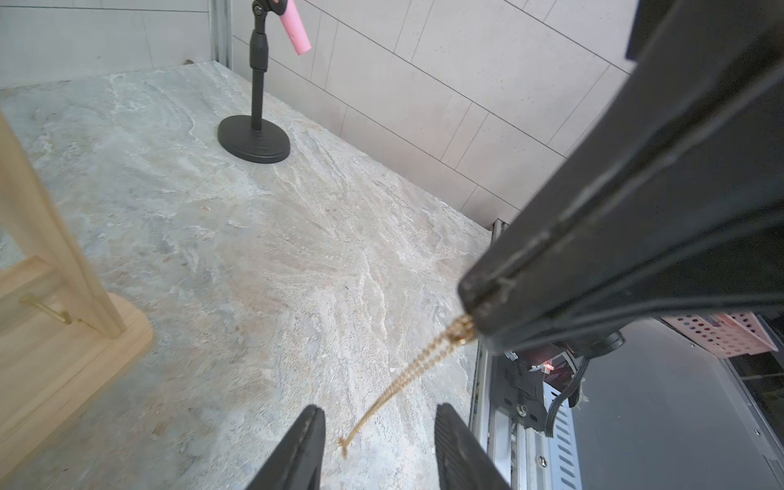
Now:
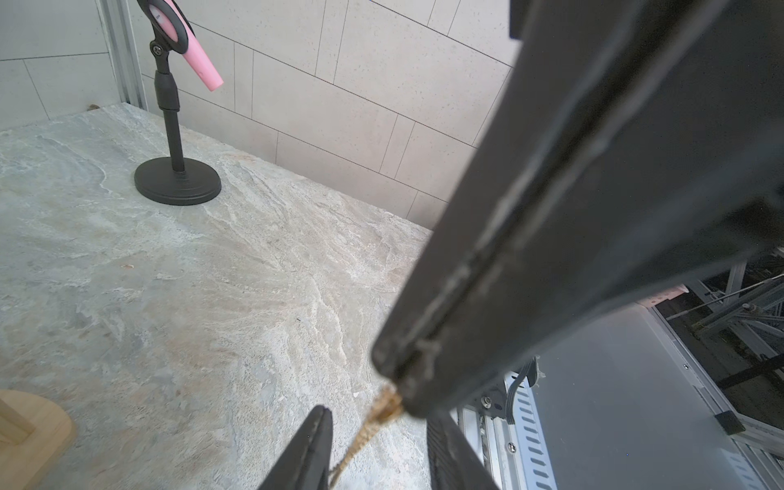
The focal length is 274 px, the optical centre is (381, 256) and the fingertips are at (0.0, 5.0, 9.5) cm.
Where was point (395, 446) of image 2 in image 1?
[424, 428]
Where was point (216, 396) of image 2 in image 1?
[268, 339]
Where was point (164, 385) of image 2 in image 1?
[226, 318]
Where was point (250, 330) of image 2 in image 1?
[303, 288]
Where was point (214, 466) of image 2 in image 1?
[260, 400]
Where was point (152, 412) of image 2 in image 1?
[215, 339]
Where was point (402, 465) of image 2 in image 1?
[428, 447]
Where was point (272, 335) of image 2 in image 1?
[321, 296]
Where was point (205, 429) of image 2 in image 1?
[256, 366]
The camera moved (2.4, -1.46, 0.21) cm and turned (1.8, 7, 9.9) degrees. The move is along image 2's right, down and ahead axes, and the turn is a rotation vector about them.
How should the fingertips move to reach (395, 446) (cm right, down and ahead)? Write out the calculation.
In image 1: (424, 428)
Lens distortion: small, but non-square pixels can throw off triangulation
Depth by eye ≈ 28.3 cm
Right of the camera ≈ 1.6 cm
Down from the camera ≈ 18.4 cm
Offset = (right, down, depth) - fingertips = (1.6, 18.4, 28.3) - (0.0, 5.0, 9.5) = (1.6, 13.4, 18.8) cm
Would closing now pinch that exact spot? no
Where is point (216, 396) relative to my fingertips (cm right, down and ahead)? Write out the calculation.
In image 1: (268, 339)
Lens distortion: small
Corrected for the turn = (268, 339) rotated by (-1.8, -7, -9.9) degrees = (243, 376)
Shift in x = 243 - 216 = 27 px
Pixels from centre = 243 - 381 = -138 px
Depth = (focal length * move right - pixels from centre * move ahead) / shift = (274 * 2.4 - (-138) * 0.21) / 27 = (657.6 - (-28.98)) / 27 = 686.58 / 27 = 25.4 cm
Right of the camera ≈ -15.2 cm
Down from the camera ≈ 12.1 cm
Offset = (right, down, depth) - fingertips = (-15.2, 12.1, 25.4) - (0.0, 5.0, 9.5) = (-15.2, 7.1, 15.9) cm
Would closing now pinch that exact spot? no
